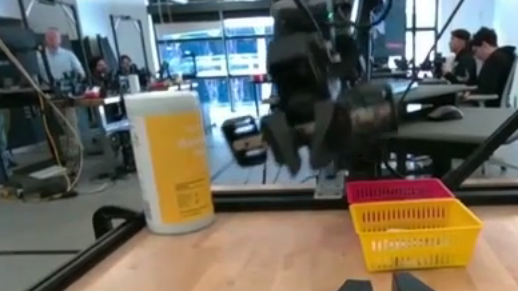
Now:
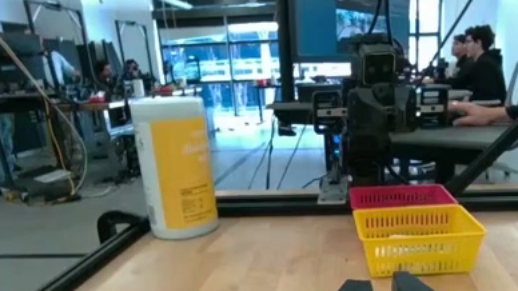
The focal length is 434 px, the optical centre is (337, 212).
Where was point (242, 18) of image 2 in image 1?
[238, 12]
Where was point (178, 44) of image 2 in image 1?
[173, 39]
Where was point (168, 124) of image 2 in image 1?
[163, 119]
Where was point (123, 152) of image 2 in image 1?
[119, 148]
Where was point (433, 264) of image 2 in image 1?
[429, 258]
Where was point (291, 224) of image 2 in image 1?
[288, 219]
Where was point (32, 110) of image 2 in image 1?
[27, 105]
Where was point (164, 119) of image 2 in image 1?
[159, 113]
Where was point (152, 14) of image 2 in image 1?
[147, 8]
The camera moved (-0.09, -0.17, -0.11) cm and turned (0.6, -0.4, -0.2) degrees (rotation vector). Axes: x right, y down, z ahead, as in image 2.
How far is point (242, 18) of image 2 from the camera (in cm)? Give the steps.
Same point in image 1: (238, 12)
Lens distortion: small
With the camera's turn undone = (238, 12) rotated by (-0.6, 0.4, 0.2) degrees = (242, 17)
Shift in y = 17 − 18 = -1 px, too small to triangulate
Estimated depth ≈ 425.1 cm
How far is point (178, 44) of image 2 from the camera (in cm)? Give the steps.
Same point in image 1: (173, 39)
Lens distortion: small
With the camera's turn undone = (173, 39) rotated by (-0.6, 0.4, 0.2) degrees = (178, 44)
Shift in x = 178 − 178 = 0 px, too small to triangulate
Estimated depth ≈ 428.3 cm
